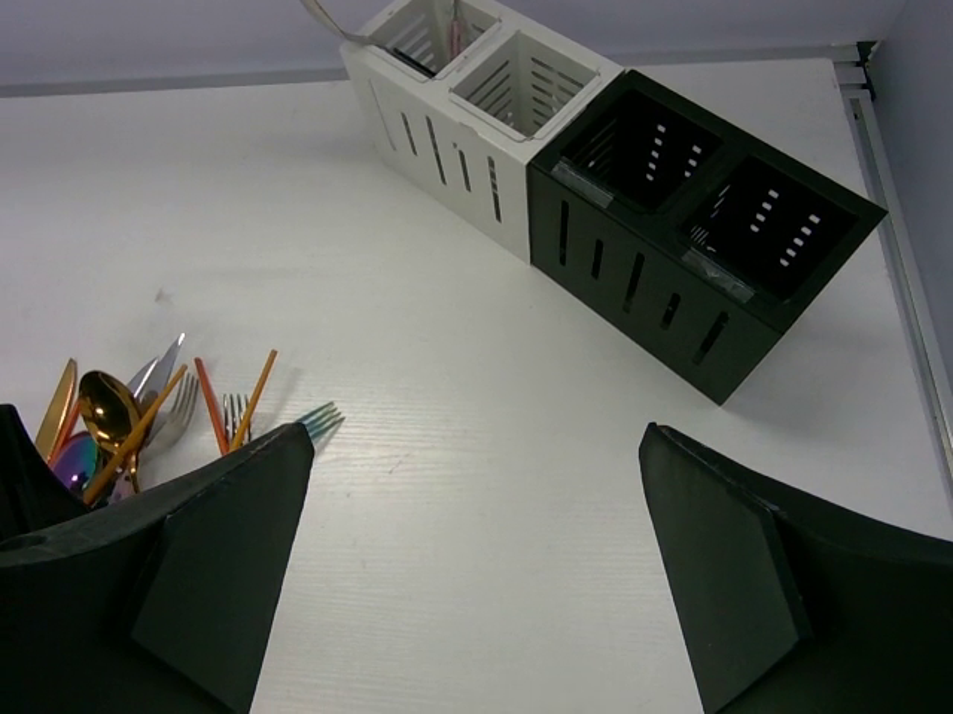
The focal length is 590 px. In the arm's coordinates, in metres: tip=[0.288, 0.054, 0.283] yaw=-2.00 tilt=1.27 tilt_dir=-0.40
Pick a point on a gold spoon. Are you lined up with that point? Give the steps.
Gold spoon: at (110, 415)
Spot straight below the gripper: (517, 549)
Offset right in the image ≈ -0.299 m
Offset up in the image ≈ 0.093 m
Image right, in the arm's axes = (cos(yaw), sin(yaw)) = (cos(-2.00), sin(-2.00)) = (-0.416, -0.909)
Image up, in the arm's axes = (-sin(yaw), cos(yaw)) = (0.909, -0.416)
Move = offset right · image right + offset up · image up = -0.299 · (-0.416, -0.909) + 0.093 · (0.909, -0.416) = (0.209, 0.233) m
New position = tip + move = (0.288, 0.054) + (0.209, 0.233) = (0.497, 0.287) m
Distance to move = √(0.209² + 0.233²) = 0.313 m
Lined up (within 0.02 m)? 0.313 ≥ 0.02, so no
